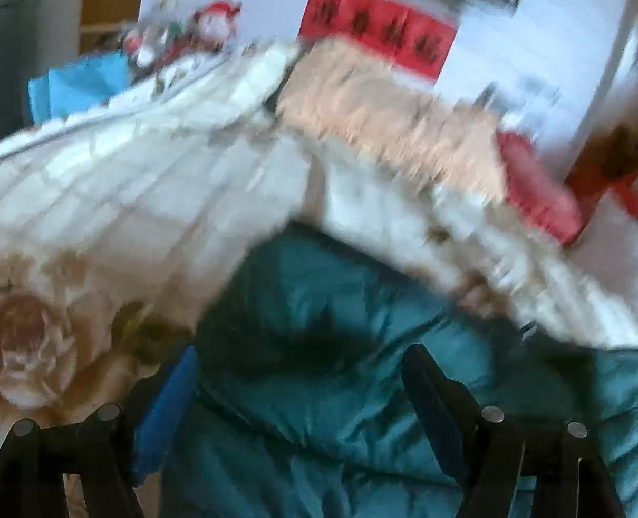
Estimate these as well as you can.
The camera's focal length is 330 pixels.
The range from the camera to the surface at (116, 349) is 207 millimeters.
The range from the camera to the surface at (25, 348) is 174 millimeters.
The range from the camera to the surface at (265, 489) is 140 millimeters.
